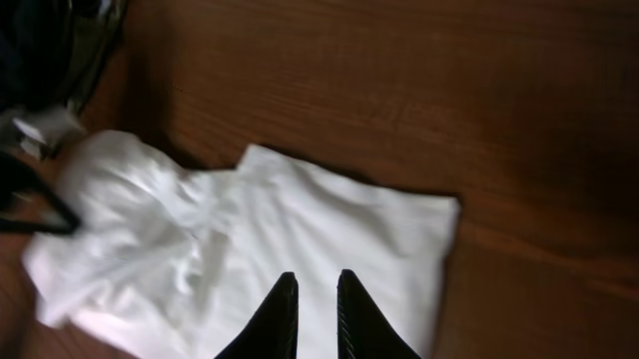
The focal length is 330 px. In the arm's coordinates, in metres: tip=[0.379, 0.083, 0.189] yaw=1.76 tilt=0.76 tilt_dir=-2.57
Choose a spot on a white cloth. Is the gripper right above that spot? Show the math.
White cloth: at (161, 277)
Going straight down, the gripper lands at: (395, 277)
Offset right in the image ≈ -0.241 m
Offset up in the image ≈ -0.006 m
Image right, in the arm's axes = (cos(yaw), sin(yaw)) = (cos(1.76), sin(1.76)) = (-0.188, 0.982)
Image up, in the arm's axes = (-sin(yaw), cos(yaw)) = (-0.982, -0.188)
Move = offset right · image right + offset up · image up = -0.241 · (-0.188, 0.982) + (-0.006) · (-0.982, -0.188) = (0.051, -0.236) m
Target = tip + move = (0.379, 0.083) + (0.051, -0.236) = (0.430, -0.153) m
Distance to move = √(0.051² + (-0.236)²) = 0.241 m
Lined up (within 0.02 m)? 0.241 ≥ 0.02, so no
